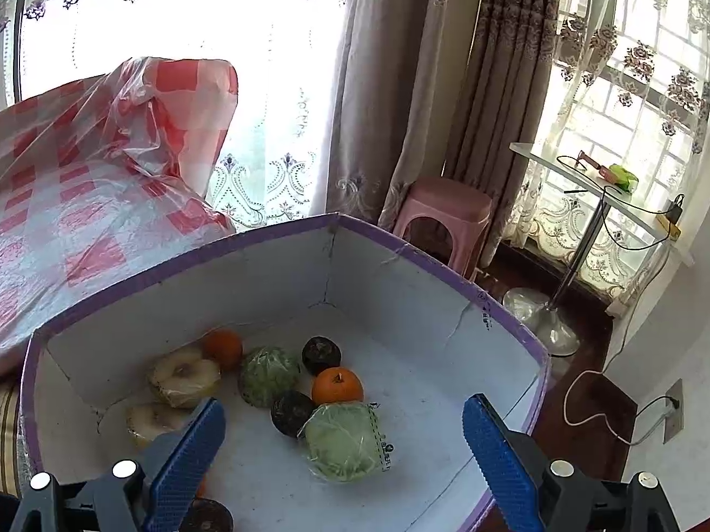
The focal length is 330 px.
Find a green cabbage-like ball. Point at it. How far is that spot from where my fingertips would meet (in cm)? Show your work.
Where the fingertips would meet: at (348, 404), depth ≈ 12.9 cm
Green cabbage-like ball: at (269, 372), depth ≈ 27.6 cm
Forward = object depth - fingertip depth = 27.6 - 12.9 = 14.7 cm
Right of the fingertips ≈ -6.6 cm
Down from the fingertips ≈ 1.4 cm
Total distance = √(forward² + right² + down²) = √(14.7² + (-6.6)² + 1.4²) = 16.2 cm
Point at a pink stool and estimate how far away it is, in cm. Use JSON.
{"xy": [452, 203], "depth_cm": 100.7}
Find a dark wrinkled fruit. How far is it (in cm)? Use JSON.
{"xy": [206, 525], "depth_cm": 17.6}
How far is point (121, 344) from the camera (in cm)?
22.7
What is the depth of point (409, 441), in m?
0.276
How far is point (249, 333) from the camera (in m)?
0.337
